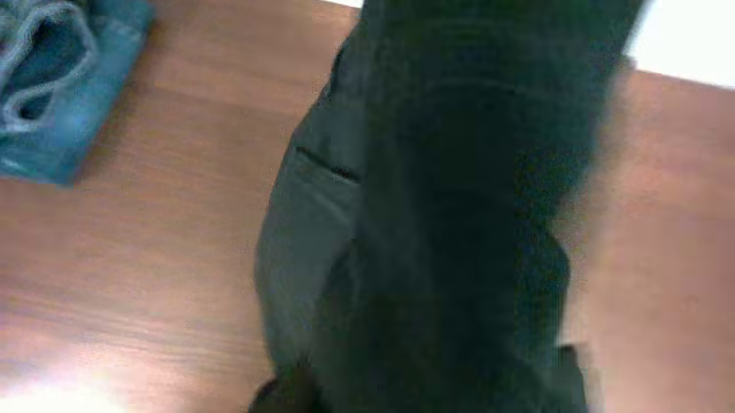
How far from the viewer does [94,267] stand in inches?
14.85

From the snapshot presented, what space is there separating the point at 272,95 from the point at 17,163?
0.838ft

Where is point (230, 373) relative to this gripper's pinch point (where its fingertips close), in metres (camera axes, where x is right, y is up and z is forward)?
(-0.130, -0.128, 0.264)

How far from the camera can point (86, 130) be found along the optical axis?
1.234ft

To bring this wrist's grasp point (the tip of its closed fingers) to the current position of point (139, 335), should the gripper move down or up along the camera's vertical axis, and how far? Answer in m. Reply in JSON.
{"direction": "down", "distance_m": 0.094}

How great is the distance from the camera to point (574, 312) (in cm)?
36.8

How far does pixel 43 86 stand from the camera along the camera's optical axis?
0.338 meters

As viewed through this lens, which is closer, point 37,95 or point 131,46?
point 37,95

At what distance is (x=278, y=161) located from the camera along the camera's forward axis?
0.398 metres

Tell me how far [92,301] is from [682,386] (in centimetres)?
58.4

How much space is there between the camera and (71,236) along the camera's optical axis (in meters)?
0.383

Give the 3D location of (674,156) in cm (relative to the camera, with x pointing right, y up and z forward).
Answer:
(33.4, 5.3, 39.7)

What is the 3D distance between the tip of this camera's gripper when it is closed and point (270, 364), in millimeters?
305

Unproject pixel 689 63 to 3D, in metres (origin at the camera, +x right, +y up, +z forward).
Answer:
(0.347, 0.151, 0.393)

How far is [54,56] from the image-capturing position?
34.9 cm

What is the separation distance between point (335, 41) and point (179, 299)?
1.065 feet

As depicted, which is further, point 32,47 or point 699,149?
point 699,149

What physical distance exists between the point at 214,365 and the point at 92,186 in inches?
9.05

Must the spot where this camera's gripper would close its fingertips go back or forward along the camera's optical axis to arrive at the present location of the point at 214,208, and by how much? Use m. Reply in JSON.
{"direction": "forward", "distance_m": 0.294}

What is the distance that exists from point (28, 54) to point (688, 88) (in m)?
0.675

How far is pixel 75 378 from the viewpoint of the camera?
1.173 ft

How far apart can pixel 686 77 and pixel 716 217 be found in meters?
0.158

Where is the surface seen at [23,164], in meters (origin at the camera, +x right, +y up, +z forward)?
(-0.333, 0.040, 0.361)

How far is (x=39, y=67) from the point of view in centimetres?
34.3

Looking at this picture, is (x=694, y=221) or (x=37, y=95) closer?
(x=37, y=95)
